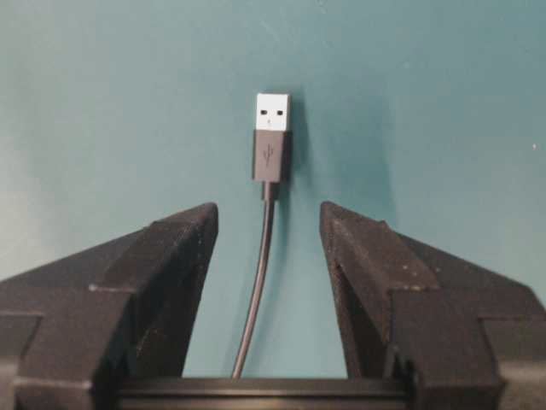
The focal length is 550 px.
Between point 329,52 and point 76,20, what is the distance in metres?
0.092

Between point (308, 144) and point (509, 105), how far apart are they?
0.229 ft

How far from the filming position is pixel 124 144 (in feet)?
0.675

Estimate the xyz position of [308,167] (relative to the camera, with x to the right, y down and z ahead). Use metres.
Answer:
(0.014, -0.016, 0.199)

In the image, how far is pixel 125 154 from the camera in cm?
20.6

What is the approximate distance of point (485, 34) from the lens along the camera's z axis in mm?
187

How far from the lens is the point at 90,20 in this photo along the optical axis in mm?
201

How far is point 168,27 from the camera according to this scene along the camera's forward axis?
0.649 ft

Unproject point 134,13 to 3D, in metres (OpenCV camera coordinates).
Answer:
(-0.048, -0.071, 0.199)

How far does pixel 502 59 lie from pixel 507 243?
0.064m

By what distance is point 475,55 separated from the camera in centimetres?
18.8

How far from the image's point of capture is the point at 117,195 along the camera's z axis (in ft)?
0.687

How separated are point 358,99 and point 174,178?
7.3 cm

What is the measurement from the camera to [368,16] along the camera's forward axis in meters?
0.189

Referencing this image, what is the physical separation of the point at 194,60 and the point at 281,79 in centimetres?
3.2

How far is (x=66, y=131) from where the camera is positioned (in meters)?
0.208

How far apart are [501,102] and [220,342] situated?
0.134 metres

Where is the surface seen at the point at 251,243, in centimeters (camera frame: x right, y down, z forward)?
(-0.7, 1.1, 20.6)
